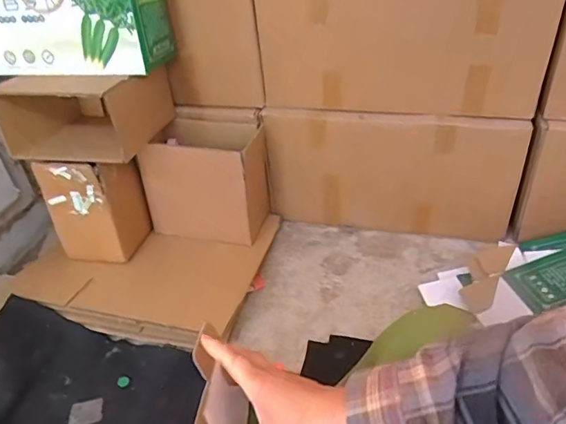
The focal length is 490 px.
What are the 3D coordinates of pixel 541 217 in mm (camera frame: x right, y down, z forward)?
(594, 12, 1100)

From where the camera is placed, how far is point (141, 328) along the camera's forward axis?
0.986 m

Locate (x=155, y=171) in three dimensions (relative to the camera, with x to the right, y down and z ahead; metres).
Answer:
(-0.292, -0.093, 1.120)

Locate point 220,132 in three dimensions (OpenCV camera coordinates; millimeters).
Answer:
(-149, -188, 1158)

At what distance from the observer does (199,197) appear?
3.753 ft

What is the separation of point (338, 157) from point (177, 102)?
404 mm

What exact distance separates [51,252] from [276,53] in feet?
2.266

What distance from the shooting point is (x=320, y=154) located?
117.4 cm

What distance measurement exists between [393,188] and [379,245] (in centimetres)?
15.7

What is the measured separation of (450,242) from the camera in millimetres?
1176

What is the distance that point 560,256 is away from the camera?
987 mm

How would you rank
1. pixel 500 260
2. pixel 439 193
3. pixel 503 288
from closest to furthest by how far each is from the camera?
1. pixel 503 288
2. pixel 500 260
3. pixel 439 193

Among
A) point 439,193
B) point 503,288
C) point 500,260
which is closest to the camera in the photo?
point 503,288

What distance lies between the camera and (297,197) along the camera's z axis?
128.7cm

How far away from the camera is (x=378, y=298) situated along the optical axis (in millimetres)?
1068

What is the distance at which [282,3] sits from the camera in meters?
0.950

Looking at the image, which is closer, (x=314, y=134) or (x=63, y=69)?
(x=63, y=69)

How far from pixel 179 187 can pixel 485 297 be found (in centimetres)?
70.9

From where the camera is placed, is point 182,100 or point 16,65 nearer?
point 16,65

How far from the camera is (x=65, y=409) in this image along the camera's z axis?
0.926 meters

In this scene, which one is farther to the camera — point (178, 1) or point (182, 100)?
point (182, 100)

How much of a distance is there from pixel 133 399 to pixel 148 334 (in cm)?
12.4

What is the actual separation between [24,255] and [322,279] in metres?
0.779
